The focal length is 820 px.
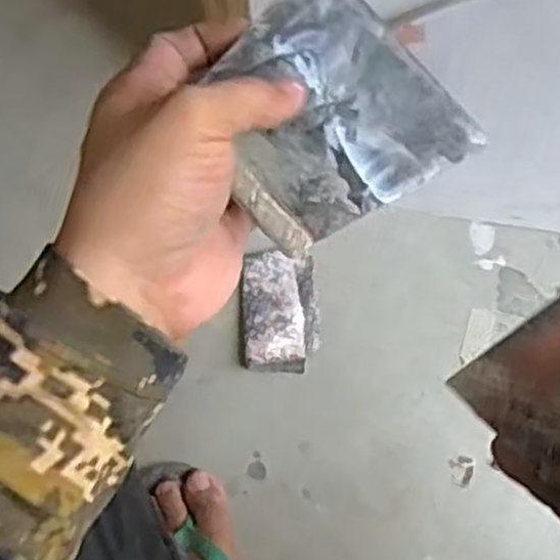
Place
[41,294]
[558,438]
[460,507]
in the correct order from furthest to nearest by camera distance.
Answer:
[460,507] > [558,438] > [41,294]

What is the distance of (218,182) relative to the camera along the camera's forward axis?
305 mm

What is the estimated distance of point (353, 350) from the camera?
2.547 feet

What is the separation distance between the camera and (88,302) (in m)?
0.292

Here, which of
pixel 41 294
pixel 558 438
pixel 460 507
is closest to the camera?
pixel 41 294

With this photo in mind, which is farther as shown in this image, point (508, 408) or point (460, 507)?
point (460, 507)

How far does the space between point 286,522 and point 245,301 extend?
0.688 ft

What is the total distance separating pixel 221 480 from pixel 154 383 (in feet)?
1.451

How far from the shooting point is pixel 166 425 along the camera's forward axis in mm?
767

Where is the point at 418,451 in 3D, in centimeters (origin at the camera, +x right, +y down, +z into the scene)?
(12.7, 15.7, 73.0)

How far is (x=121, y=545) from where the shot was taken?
1.367ft

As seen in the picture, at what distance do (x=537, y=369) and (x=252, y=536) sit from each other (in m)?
0.473

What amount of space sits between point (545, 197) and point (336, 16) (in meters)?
0.417

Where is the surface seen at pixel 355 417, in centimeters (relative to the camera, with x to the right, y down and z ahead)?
(7.2, 12.9, 75.5)

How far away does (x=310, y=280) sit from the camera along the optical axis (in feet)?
2.576

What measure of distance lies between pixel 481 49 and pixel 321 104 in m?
0.227

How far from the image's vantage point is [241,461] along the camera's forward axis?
757 millimetres

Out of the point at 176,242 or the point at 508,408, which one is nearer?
the point at 176,242

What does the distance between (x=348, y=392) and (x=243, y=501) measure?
5.46 inches

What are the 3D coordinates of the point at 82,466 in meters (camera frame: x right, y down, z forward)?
(-0.073, 0.070, 0.313)

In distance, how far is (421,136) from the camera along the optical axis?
1.130 feet

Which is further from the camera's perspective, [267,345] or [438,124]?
[267,345]

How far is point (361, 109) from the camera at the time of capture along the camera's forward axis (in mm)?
348
